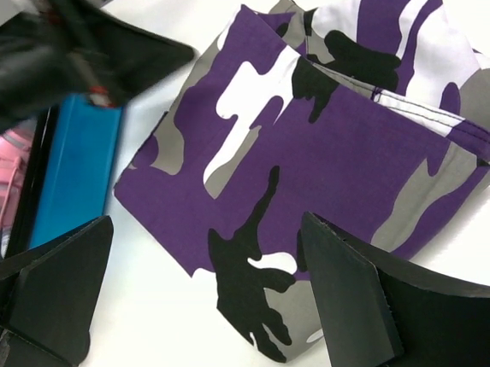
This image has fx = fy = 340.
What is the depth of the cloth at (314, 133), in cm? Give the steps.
True size ≈ 24.5 cm
Opposite edges: (222, 32), (421, 250)
Size in the image = √((421 − 222)² + (250 − 32)²) = 295 px
Depth = focal length × true size / size in the image = 340 × 24.5 / 295 = 28.2 cm
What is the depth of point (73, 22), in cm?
24.2
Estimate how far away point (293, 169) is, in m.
0.273
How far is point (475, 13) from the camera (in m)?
0.254
